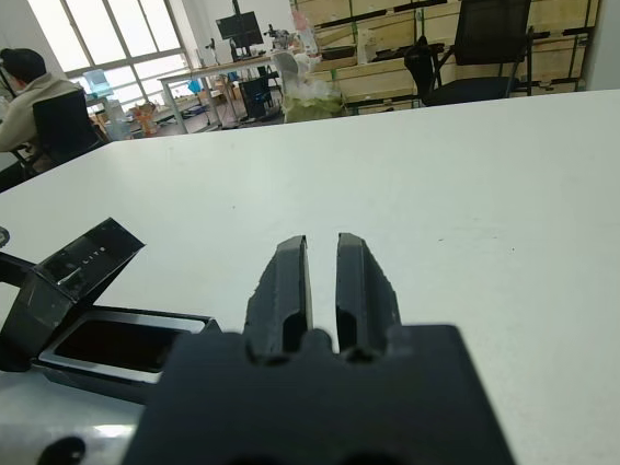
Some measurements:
A string stretched from the surface at (441, 91) to the box at (128, 345) would measure 2.37 m.
The box at (128, 345) appears at a camera distance of 0.19 m.
The distance between the lens and the surface at (313, 69) is 2.86 m.
From the camera's viewpoint, the farther of the surface at (441, 91) and the surface at (569, 393) is the surface at (441, 91).
